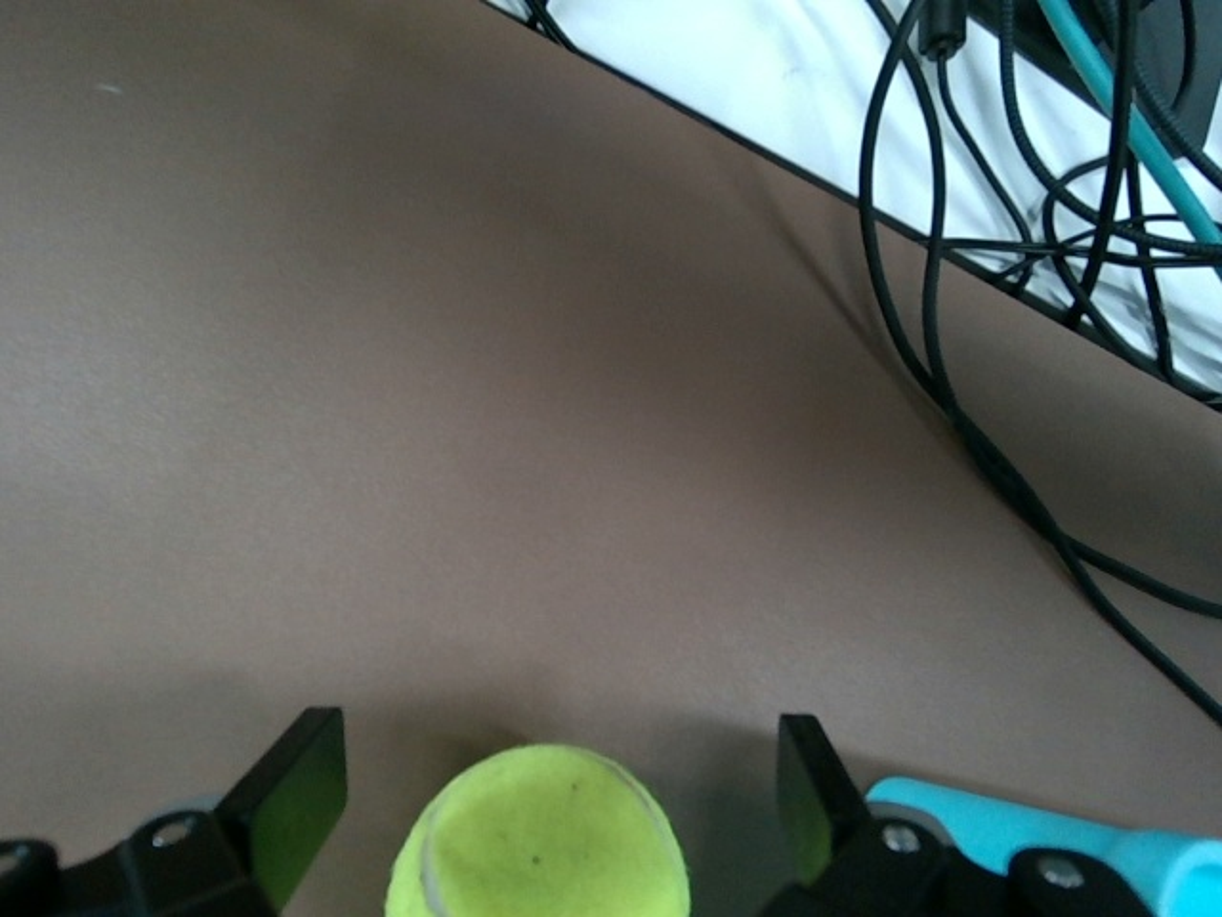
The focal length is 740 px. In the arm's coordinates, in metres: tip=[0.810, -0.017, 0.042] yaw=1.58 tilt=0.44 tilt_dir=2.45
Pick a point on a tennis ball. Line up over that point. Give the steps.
Tennis ball: pixel (541, 831)
Going straight down, the gripper lands at: (567, 730)
Gap right in the picture ≈ -0.010 m
Gap up in the picture ≈ -0.016 m
Picture right, in the arm's axes = (cos(yaw), sin(yaw)) = (cos(1.58), sin(1.58)) = (-0.009, 1.000)
Picture up, in the arm's axes = (-sin(yaw), cos(yaw)) = (-1.000, -0.009)
Move = gap right × picture right + gap up × picture up = -0.010 × (-0.009, 1.000) + (-0.016) × (-1.000, -0.009) = (0.016, -0.010) m
Goal = tip + move = (0.810, -0.017) + (0.016, -0.010) = (0.826, -0.027) m
Length of the move = √(0.016² + (-0.010)²) = 0.019 m
Lined up to begin with (within 0.02 m)? 0.019 < 0.02, so yes
